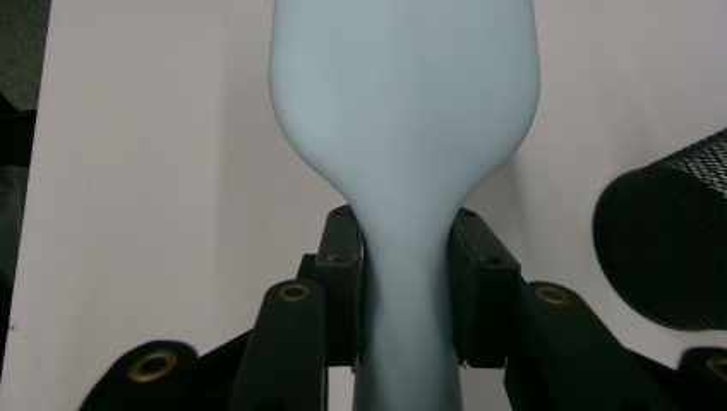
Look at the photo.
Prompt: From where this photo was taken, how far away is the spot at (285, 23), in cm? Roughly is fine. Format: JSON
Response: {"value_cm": 8}

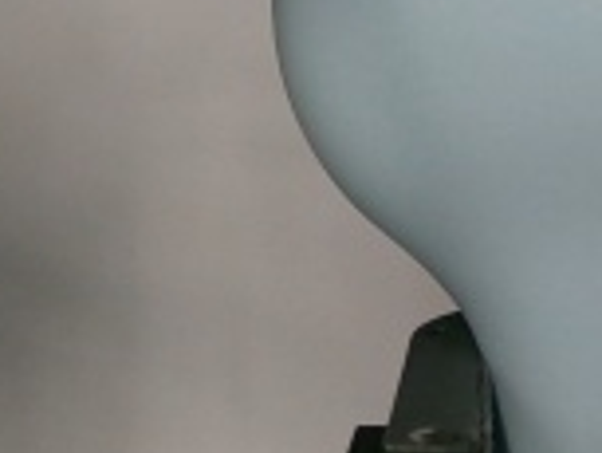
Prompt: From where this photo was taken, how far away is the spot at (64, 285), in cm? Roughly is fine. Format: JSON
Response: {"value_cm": 34}

